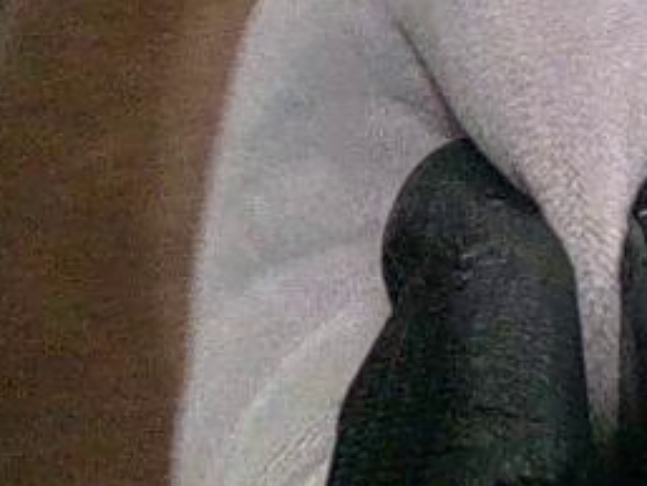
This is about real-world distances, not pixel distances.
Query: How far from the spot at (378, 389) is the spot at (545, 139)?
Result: 2.3 cm
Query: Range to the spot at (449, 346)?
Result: 6.5 cm
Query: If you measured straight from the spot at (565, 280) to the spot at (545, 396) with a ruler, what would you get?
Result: 1.0 cm
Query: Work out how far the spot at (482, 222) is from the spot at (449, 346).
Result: 1.2 cm
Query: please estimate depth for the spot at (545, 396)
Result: 6.3 cm
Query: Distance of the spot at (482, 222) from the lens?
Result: 7.3 cm
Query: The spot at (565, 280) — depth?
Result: 7.0 cm
